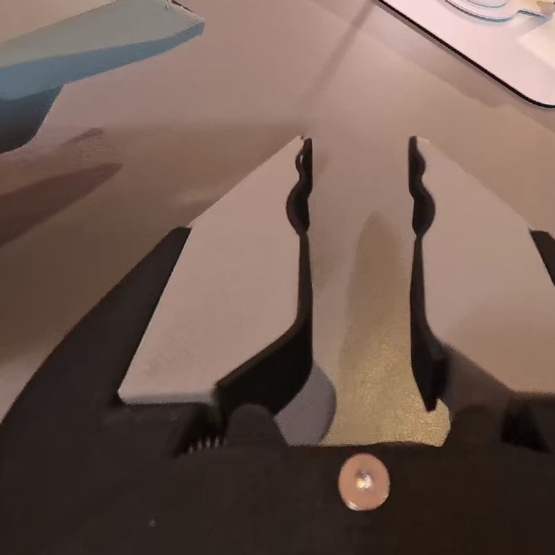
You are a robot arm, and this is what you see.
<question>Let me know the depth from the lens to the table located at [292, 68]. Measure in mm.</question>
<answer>240 mm.</answer>
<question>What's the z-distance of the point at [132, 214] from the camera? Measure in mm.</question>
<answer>198 mm.</answer>
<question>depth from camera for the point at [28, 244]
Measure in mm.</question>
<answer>190 mm.</answer>
